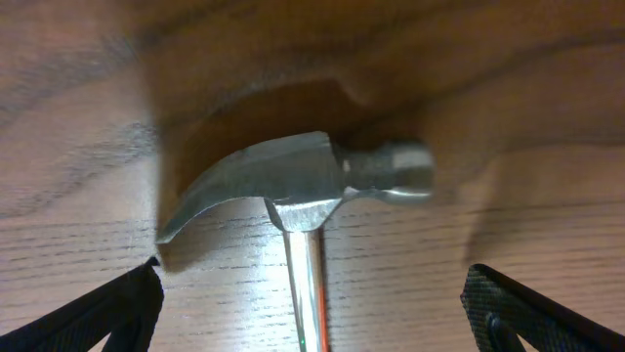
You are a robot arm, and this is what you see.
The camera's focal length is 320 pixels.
Query: In the gripper's own frame, what is the left/right and up/down move toward the hammer at pixel (294, 170)?
Result: 0.3 centimeters to the left and 4.1 centimeters up
